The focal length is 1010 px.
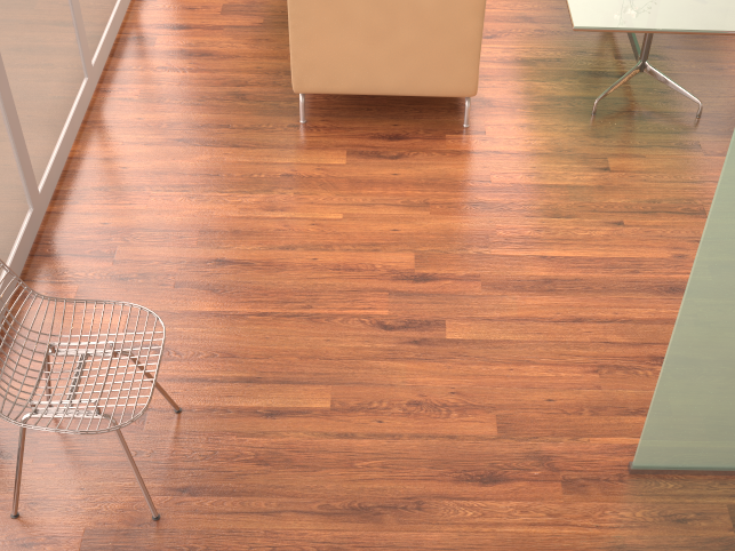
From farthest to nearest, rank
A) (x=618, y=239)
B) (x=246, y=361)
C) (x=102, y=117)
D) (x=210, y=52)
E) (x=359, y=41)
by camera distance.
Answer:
(x=210, y=52) > (x=102, y=117) > (x=359, y=41) > (x=618, y=239) > (x=246, y=361)

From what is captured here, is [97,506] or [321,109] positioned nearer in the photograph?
[97,506]

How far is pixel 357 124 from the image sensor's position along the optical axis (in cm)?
489

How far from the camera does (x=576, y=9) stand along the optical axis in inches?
180

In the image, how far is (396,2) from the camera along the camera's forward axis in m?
4.47

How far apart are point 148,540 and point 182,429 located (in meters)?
0.45

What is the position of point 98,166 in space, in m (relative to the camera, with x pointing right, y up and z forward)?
(-1.20, 0.48, 4.61)

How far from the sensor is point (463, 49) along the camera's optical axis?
4.61m

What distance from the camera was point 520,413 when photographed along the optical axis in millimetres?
3518

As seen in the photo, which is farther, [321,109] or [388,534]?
[321,109]

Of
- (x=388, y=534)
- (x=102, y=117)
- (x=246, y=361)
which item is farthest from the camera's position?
(x=102, y=117)

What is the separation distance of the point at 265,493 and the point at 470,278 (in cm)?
130

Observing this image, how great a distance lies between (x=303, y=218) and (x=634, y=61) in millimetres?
2174

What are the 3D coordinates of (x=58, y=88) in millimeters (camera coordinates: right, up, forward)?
(-1342, 809, 4521)

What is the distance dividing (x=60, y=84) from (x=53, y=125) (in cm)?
21

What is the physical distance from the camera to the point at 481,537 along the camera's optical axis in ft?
10.3

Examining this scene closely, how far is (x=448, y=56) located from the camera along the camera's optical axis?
463cm

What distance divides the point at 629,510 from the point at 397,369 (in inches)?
38.2

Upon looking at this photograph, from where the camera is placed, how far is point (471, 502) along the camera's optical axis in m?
3.23

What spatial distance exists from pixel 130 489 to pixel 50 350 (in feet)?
1.70

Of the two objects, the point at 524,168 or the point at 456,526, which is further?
the point at 524,168

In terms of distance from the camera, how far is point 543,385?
142 inches

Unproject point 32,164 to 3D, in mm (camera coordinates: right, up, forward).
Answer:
(-1354, 447, 4186)
